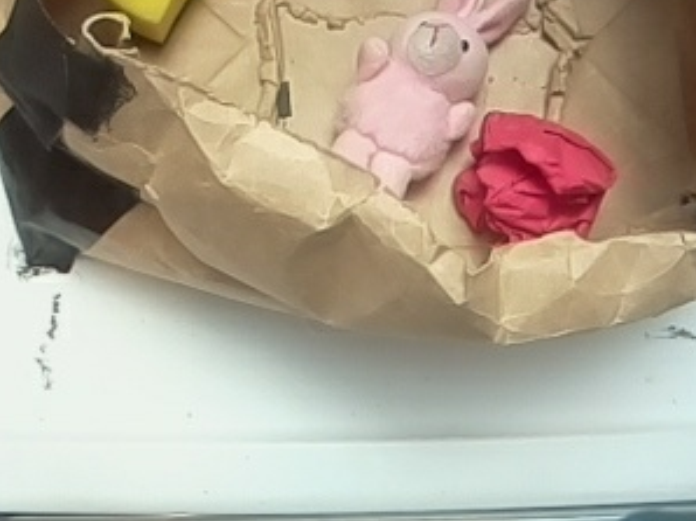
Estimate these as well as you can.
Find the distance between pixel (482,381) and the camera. approx. 0.292 m
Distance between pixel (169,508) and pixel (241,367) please approx. 0.060 m
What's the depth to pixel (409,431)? approx. 0.288 m
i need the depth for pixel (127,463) approx. 0.280 m
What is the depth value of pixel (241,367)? approx. 0.287 m
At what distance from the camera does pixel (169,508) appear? approx. 0.280 m
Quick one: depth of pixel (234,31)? approx. 0.302 m
